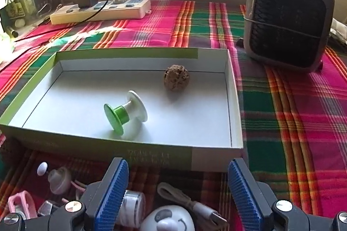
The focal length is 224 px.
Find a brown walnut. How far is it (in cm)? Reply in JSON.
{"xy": [176, 77], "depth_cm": 24.1}
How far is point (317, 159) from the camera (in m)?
0.18
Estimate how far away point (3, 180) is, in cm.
17.0
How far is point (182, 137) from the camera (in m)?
0.21
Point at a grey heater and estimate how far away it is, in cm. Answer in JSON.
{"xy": [288, 19], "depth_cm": 23.5}
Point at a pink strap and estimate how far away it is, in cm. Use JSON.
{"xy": [23, 202], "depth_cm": 13.7}
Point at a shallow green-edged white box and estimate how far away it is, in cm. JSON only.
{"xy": [214, 149], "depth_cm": 15.6}
